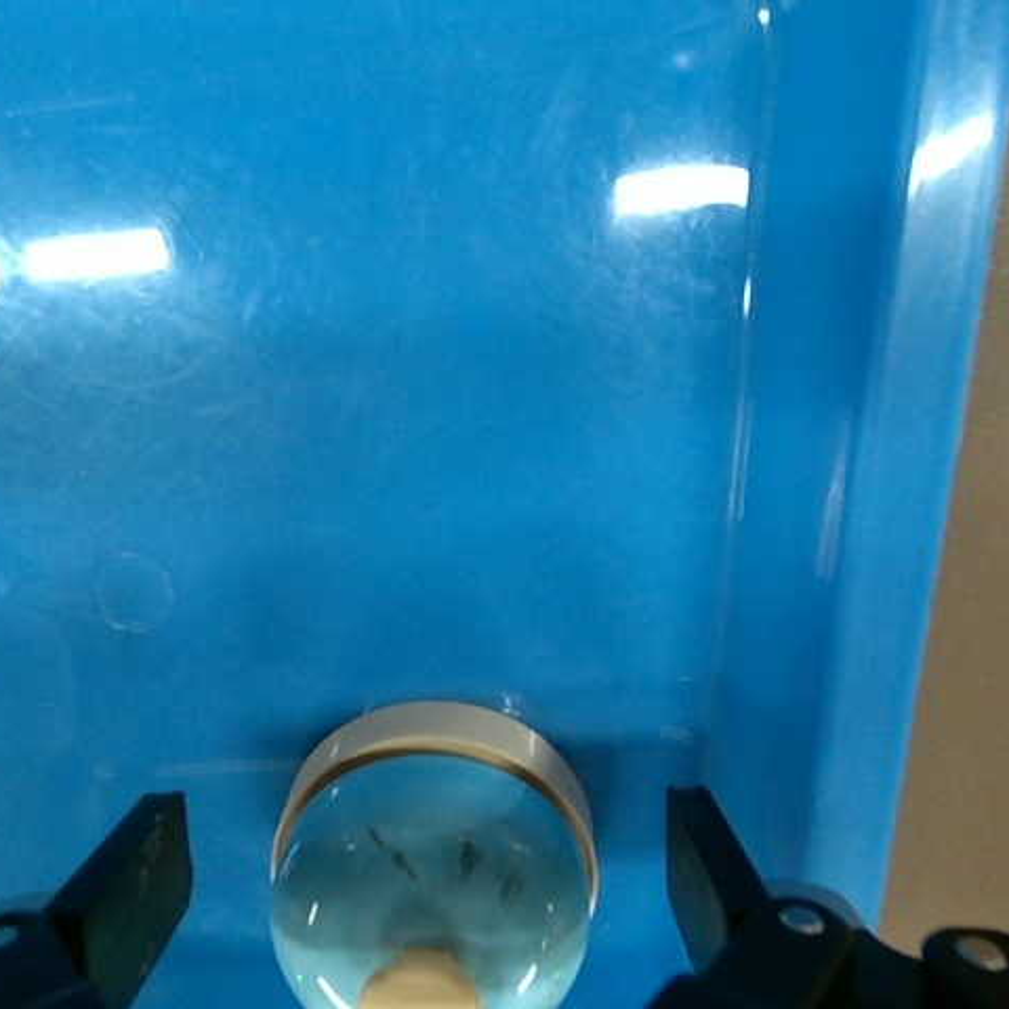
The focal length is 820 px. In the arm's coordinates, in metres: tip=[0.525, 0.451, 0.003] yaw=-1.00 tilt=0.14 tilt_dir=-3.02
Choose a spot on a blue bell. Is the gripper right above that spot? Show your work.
Blue bell: pixel (427, 856)
Where the gripper would land: (426, 803)
Gap right in the picture ≈ 0.004 m
Gap up in the picture ≈ 0.010 m (as if seen from straight overhead; perspective puts the point's pixel below the landing spot)
Picture right, in the arm's axes = (cos(yaw), sin(yaw)) = (cos(-1.00), sin(-1.00)) = (0.540, -0.841)
Picture up, in the arm's axes = (-sin(yaw), cos(yaw)) = (0.841, 0.540)
Move = gap right × picture right + gap up × picture up = 0.004 × (0.540, -0.841) + 0.010 × (0.841, 0.540) = (0.011, 0.002) m
Goal = tip + move = (0.525, 0.451) + (0.011, 0.002) = (0.536, 0.453) m
Distance to move = √(0.011² + 0.002²) = 0.011 m
Lined up (within 0.02 m)? 0.011 < 0.02, so yes
